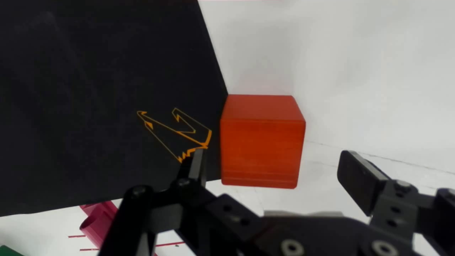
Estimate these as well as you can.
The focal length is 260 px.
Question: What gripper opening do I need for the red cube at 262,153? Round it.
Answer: 5 cm

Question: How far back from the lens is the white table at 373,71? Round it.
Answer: 19 cm

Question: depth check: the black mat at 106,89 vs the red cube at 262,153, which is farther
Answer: the black mat

